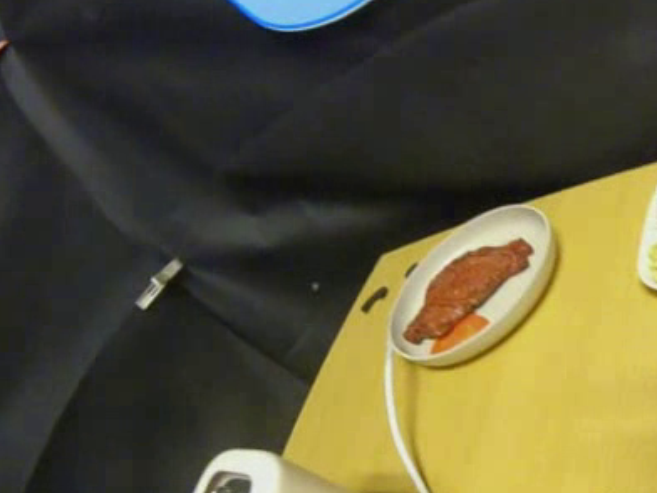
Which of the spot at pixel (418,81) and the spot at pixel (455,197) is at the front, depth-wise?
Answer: spot at pixel (418,81)
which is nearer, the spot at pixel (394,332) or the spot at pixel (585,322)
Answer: spot at pixel (585,322)
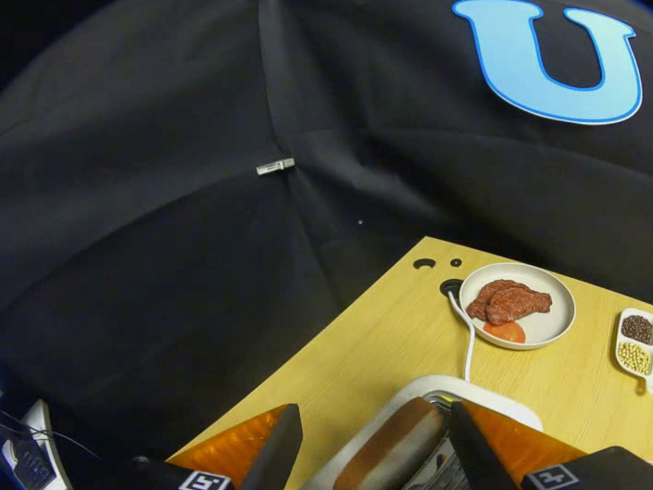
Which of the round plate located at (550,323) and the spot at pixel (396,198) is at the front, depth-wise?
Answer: round plate located at (550,323)
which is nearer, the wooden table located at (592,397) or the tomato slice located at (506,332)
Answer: wooden table
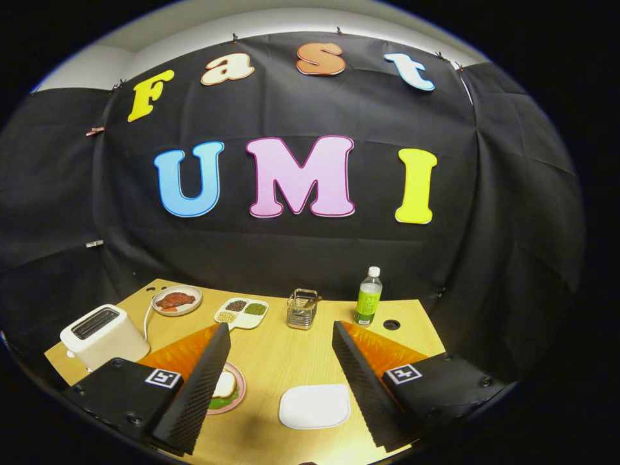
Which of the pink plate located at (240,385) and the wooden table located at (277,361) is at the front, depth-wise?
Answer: pink plate
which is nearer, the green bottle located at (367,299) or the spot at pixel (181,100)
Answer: green bottle located at (367,299)
